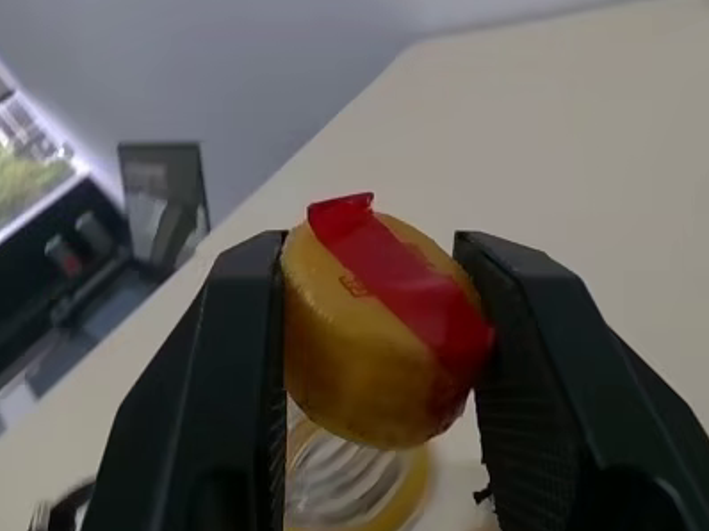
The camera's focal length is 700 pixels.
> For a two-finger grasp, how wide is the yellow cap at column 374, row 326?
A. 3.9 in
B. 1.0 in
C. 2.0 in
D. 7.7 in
B.
